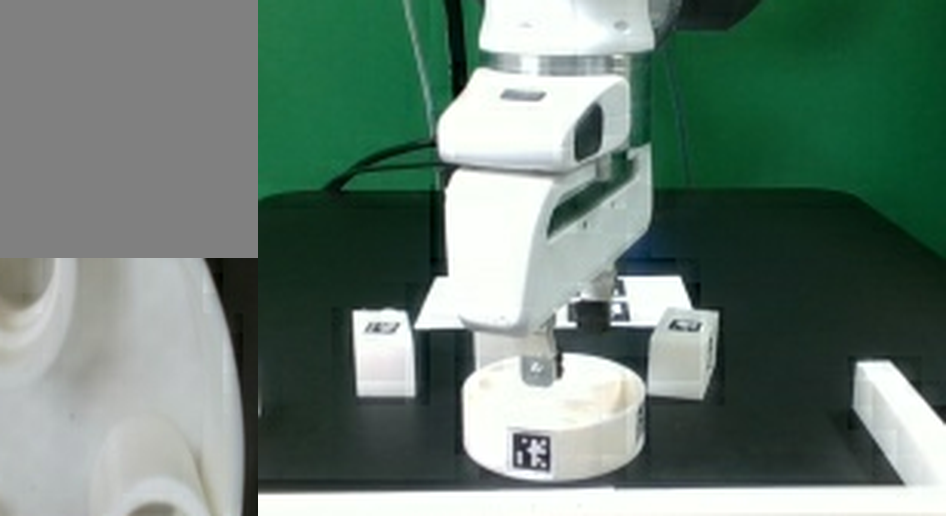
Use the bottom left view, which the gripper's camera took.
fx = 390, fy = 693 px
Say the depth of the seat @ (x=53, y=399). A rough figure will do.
It's roughly 11 cm from the lens.
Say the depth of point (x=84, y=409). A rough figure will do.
It's roughly 12 cm from the lens.
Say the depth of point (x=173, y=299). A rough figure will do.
It's roughly 11 cm from the lens.
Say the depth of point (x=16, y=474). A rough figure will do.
It's roughly 12 cm from the lens.
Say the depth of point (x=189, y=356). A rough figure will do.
It's roughly 11 cm from the lens.
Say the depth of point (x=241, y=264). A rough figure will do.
It's roughly 12 cm from the lens.
